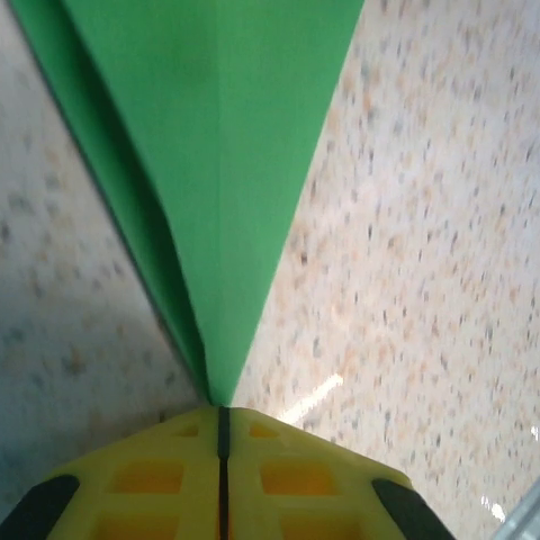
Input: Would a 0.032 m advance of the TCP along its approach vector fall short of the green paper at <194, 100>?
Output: No.
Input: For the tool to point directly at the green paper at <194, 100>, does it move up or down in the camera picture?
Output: Up.
